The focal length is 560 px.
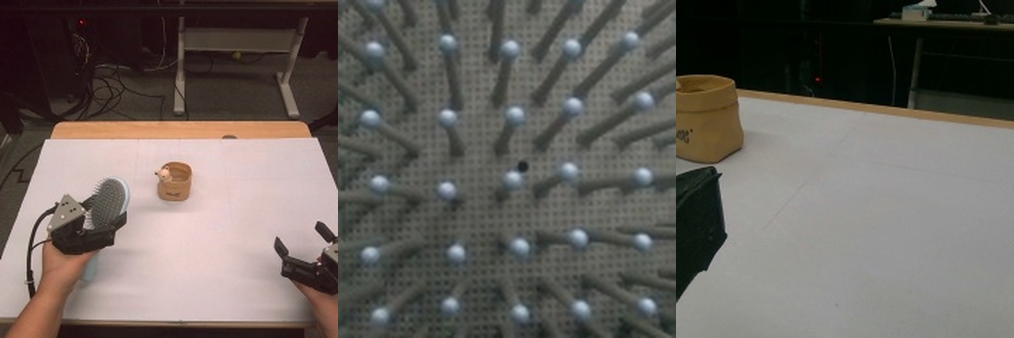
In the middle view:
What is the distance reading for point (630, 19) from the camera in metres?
0.096

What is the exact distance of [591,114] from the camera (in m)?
0.093

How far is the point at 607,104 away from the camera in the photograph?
3.72 inches

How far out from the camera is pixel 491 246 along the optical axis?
8.8cm

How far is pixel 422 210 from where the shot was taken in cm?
8.7

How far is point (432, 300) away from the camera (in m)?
0.086

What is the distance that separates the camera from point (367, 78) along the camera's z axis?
0.090m

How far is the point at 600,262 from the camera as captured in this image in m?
0.090

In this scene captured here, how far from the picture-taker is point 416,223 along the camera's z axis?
8.7cm
